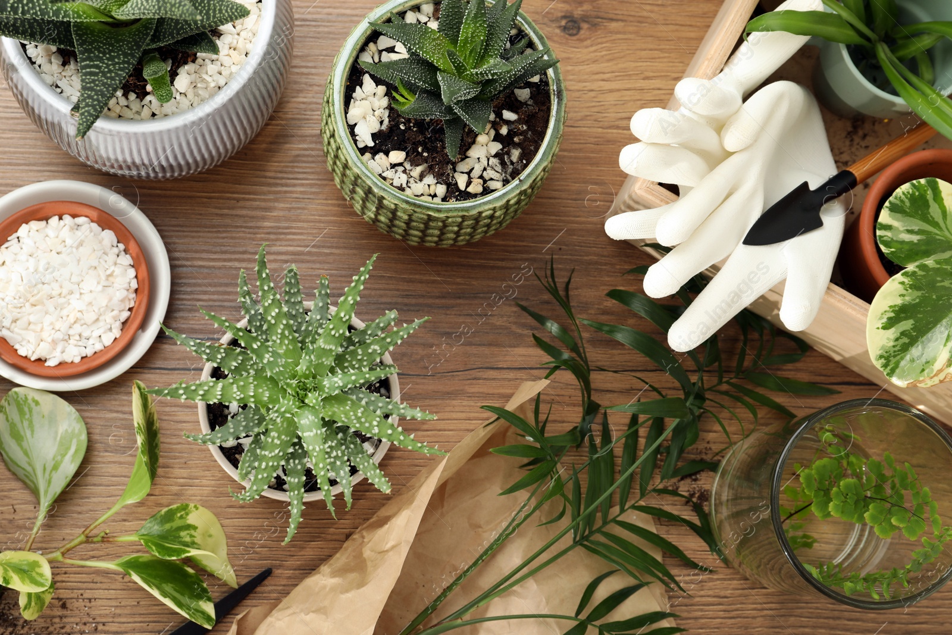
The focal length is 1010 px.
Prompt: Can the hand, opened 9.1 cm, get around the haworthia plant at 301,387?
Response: No.

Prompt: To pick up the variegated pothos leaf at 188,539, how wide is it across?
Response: 3.4 cm.

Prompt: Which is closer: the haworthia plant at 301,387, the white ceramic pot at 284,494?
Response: The haworthia plant.

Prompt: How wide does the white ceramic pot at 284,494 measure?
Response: 11.3 cm.

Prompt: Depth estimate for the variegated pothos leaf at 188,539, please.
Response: 58.6 cm.

